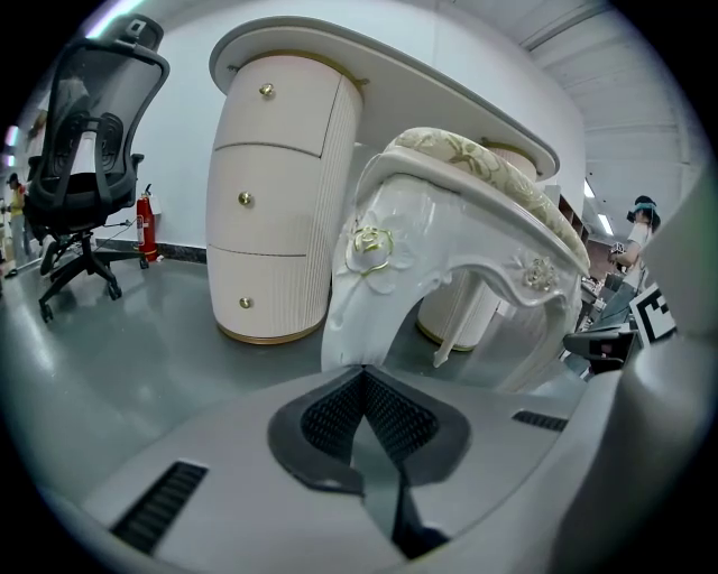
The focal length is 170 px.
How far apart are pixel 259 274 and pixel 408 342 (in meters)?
0.54

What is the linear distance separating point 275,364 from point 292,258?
0.29 meters

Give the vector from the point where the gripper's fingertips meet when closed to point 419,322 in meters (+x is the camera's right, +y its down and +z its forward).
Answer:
(0.235, 0.110, 0.572)

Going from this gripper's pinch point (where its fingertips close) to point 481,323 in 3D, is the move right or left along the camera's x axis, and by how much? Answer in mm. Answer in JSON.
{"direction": "right", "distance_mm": 435}

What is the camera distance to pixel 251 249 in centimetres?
32.7

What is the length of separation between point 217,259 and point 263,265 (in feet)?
0.44

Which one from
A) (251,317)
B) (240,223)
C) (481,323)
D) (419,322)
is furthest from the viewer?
(419,322)

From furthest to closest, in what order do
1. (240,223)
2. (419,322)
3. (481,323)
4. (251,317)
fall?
(419,322) → (481,323) → (251,317) → (240,223)

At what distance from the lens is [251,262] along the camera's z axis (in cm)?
33.8

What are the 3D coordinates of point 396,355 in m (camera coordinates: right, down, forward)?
(0.119, 0.244, 0.537)

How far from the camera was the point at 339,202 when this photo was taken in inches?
16.66

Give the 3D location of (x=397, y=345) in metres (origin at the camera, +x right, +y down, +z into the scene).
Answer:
(0.131, 0.225, 0.583)

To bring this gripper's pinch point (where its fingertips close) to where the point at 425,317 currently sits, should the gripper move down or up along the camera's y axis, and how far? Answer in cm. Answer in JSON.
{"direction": "down", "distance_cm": 8.3}

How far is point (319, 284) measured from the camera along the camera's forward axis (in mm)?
473

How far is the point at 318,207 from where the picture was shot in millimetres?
369

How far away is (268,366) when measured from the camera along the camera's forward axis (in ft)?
1.31

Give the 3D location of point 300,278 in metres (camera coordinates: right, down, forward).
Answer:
(-0.154, -0.013, 0.413)

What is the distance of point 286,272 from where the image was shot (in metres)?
0.38

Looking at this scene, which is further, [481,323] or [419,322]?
[419,322]

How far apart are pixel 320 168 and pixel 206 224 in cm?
32.1

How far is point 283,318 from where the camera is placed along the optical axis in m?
0.43

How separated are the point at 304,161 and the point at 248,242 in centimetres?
20.9

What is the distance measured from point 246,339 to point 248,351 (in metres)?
0.04

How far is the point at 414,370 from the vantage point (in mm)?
484

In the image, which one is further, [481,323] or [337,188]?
[481,323]

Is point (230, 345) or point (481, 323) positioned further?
point (481, 323)

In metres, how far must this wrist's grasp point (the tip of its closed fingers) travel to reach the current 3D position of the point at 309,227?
0.35
